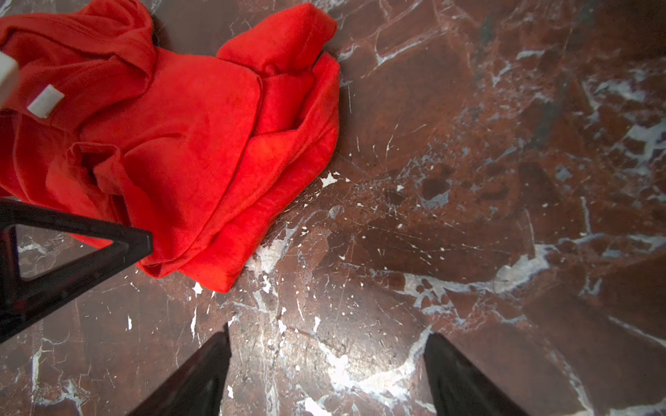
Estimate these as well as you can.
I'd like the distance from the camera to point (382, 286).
around 161 mm
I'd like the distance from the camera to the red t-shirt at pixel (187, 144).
around 175 mm
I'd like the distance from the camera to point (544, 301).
around 137 mm
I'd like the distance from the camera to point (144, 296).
around 216 mm
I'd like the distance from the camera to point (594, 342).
around 130 mm
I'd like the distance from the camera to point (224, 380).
around 90 mm
